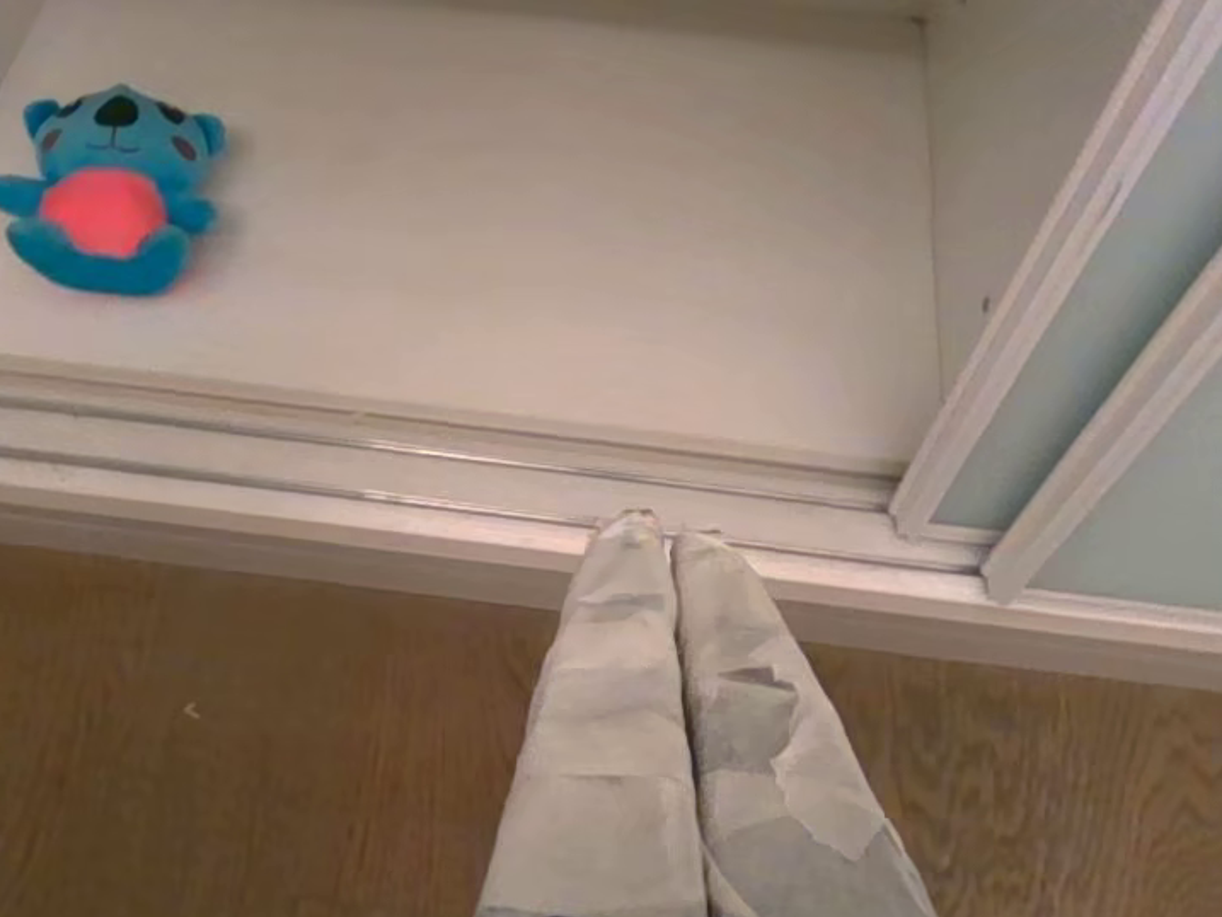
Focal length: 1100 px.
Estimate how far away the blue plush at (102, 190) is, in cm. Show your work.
Real size ≈ 14.4 cm
Edge pixels: (69, 285), (139, 91)
Apparent size = sqrt((139 - 69)^2 + (285 - 91)^2) = 206 px
Depth = focal length * real size / apparent size = 1100 * 14.4 / 206 = 76.9 cm
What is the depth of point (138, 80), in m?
0.857
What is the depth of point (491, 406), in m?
0.744
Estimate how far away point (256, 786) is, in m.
0.702
